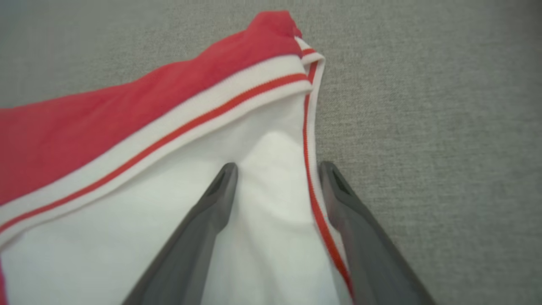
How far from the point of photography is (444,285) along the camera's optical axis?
2.87 inches

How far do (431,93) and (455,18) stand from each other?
6.4 centimetres

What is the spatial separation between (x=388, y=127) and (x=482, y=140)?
0.132 feet

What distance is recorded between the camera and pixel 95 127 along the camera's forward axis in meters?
0.114

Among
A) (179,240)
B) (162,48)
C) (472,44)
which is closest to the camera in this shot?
(179,240)

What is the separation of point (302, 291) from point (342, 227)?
2.9cm

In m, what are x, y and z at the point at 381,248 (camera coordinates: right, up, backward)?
(0.034, -0.030, -0.063)

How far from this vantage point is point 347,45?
0.402 ft

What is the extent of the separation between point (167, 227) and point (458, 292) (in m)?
0.121

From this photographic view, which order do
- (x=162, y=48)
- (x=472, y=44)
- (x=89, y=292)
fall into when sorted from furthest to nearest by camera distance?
(x=162, y=48)
(x=472, y=44)
(x=89, y=292)

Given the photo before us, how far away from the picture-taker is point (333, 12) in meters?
0.138

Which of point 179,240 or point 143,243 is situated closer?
point 179,240

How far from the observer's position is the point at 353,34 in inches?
4.96

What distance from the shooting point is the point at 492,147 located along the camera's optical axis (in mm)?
87

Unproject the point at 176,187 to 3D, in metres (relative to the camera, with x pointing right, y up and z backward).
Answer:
(-0.047, -0.018, -0.104)

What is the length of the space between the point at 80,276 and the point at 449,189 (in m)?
0.171

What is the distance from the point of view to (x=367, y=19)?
130mm

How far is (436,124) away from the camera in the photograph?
9.5 centimetres

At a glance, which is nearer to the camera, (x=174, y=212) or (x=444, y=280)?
(x=444, y=280)

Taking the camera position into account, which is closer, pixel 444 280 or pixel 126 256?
pixel 444 280

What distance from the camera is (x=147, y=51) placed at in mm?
152

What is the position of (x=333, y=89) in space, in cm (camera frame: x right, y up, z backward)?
(3.4, 3.3, -11.2)
